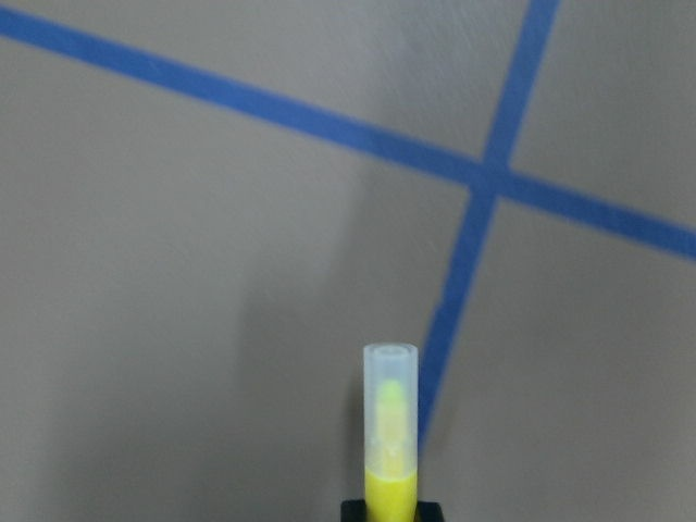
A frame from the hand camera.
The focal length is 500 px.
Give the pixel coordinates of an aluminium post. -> not in view
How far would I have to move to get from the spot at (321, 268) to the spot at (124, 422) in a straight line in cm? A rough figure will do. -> about 10 centimeters
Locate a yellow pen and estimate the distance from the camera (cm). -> (389, 435), 15 centimeters
